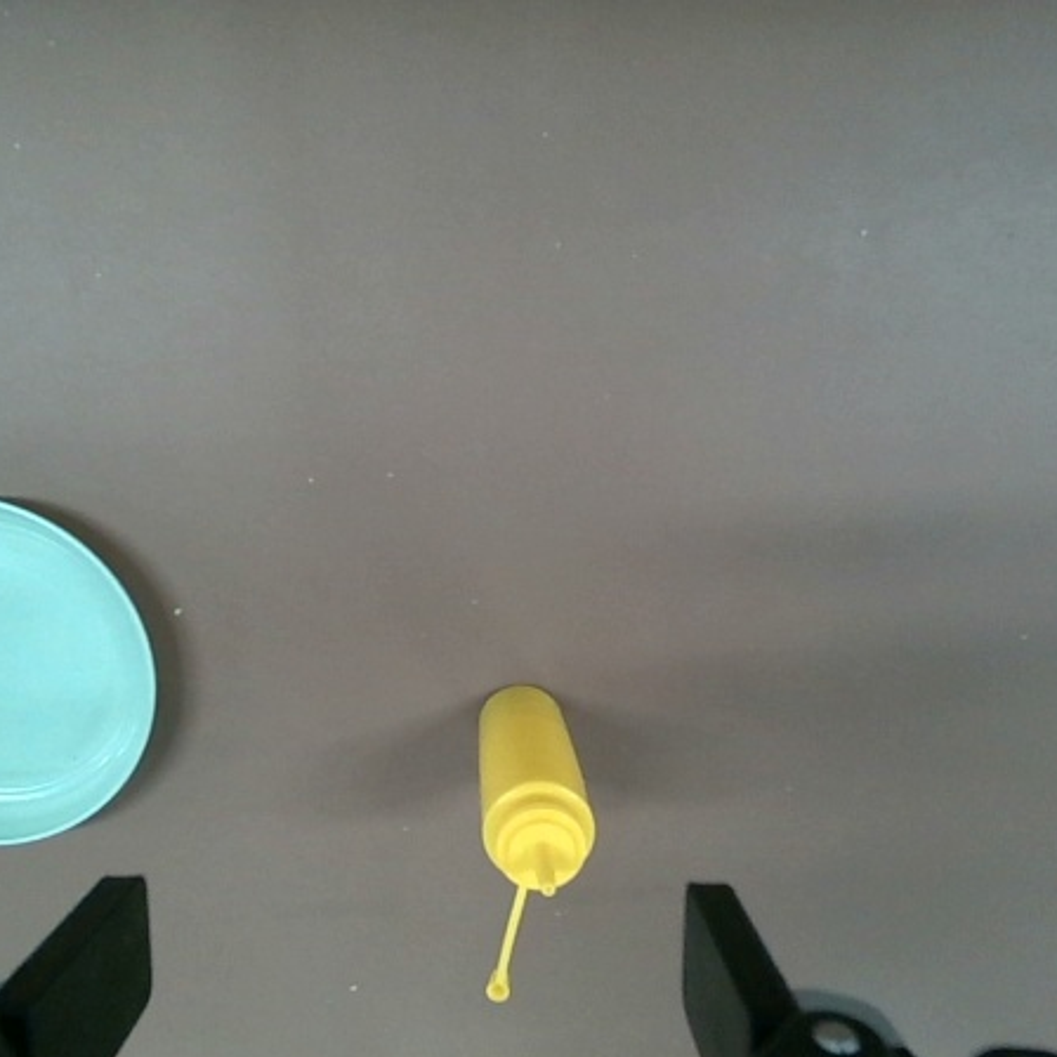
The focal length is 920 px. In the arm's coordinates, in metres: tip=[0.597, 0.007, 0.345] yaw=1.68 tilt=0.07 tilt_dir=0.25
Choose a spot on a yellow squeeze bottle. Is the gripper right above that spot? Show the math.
Yellow squeeze bottle: pixel (539, 819)
Spot straight below the gripper: (453, 566)
Error right in the picture ~ 0.037 m
Error up in the picture ~ -0.084 m
Picture right, in the arm's axes = (cos(yaw), sin(yaw)) = (cos(1.68), sin(1.68)) = (-0.109, 0.994)
Picture up, in the arm's axes = (-sin(yaw), cos(yaw)) = (-0.994, -0.109)
Move = error right * picture right + error up * picture up = 0.037 * (-0.109, 0.994) + (-0.084) * (-0.994, -0.109) = (0.079, 0.046) m
New position = tip + move = (0.597, 0.007) + (0.079, 0.046) = (0.676, 0.053) m
Distance to move = sqrt(0.079**2 + 0.046**2) = 0.091 m
Lined up (within 0.02 m)? 0.091 >= 0.02, so no
